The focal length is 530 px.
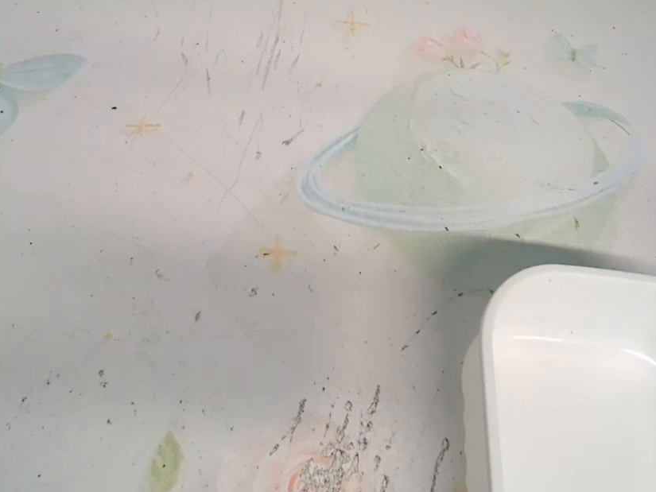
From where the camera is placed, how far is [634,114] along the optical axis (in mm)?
445

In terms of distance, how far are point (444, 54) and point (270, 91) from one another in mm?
155

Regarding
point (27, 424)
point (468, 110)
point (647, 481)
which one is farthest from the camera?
point (468, 110)

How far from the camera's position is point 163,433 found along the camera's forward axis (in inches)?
11.88

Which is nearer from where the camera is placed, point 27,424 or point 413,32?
point 27,424

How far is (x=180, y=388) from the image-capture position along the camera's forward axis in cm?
31.3

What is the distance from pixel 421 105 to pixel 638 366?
226 mm

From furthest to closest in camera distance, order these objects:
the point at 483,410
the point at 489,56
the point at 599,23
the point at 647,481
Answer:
the point at 599,23, the point at 489,56, the point at 647,481, the point at 483,410

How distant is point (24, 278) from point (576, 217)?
37.7 cm

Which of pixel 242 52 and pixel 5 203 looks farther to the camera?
pixel 242 52

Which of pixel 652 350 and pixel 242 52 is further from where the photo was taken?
pixel 242 52

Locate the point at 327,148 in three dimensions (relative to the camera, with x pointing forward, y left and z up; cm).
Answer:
(39.6, 0.2, 6.8)

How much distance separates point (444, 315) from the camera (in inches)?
13.72

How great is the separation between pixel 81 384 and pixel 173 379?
0.052 m

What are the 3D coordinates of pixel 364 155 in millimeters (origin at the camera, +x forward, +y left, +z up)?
(396, -26, 63)

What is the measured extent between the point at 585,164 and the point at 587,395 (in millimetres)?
170

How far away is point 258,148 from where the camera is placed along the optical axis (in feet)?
1.278

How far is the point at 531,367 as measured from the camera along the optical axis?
33.8 cm

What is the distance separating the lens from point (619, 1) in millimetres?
509

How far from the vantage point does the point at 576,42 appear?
476 mm

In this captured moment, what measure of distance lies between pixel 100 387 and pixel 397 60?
0.319 metres

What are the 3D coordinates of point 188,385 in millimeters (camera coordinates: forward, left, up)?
(314, 82, -76)

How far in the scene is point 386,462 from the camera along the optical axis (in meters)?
0.308
